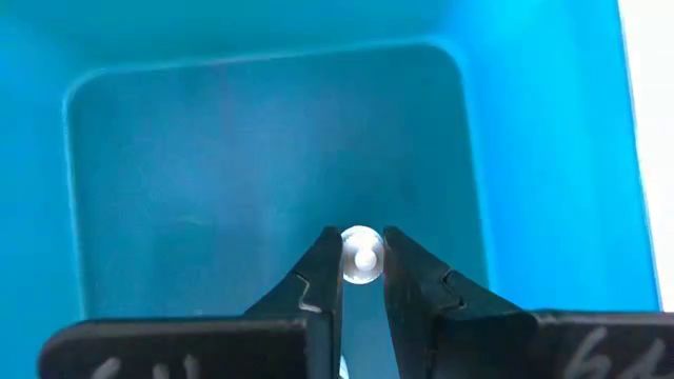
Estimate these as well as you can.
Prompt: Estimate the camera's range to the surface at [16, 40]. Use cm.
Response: 11.0 cm

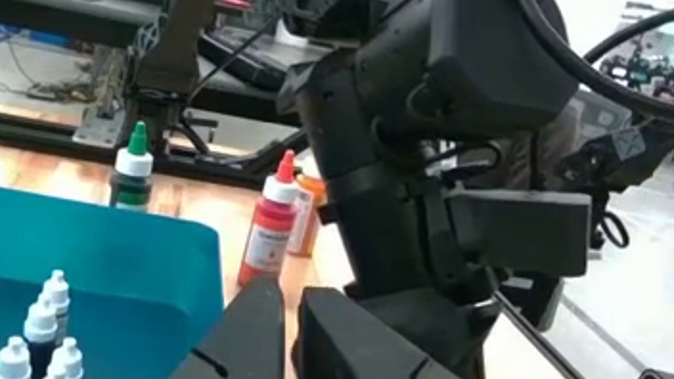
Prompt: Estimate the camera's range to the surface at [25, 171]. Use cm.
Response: 77.3 cm

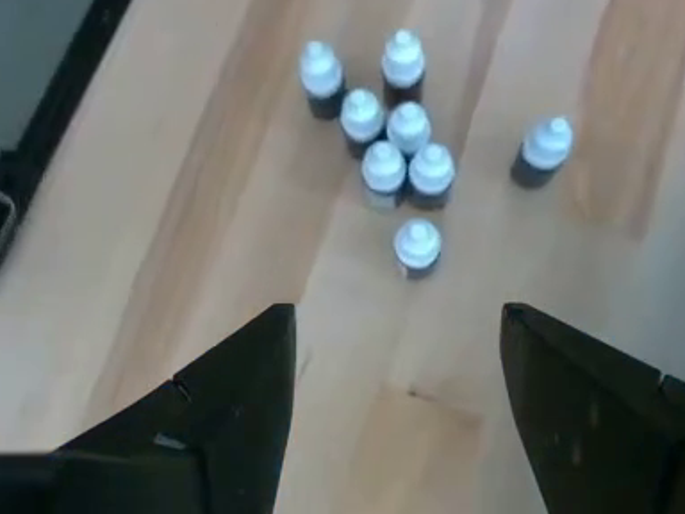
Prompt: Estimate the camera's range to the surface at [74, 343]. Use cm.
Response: 26.3 cm

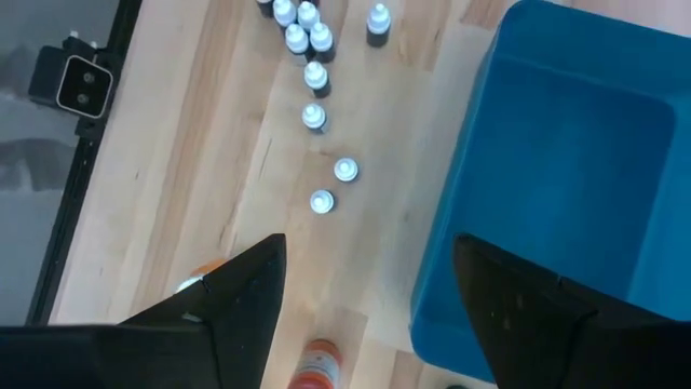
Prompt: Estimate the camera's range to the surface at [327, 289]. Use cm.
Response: 30.0 cm

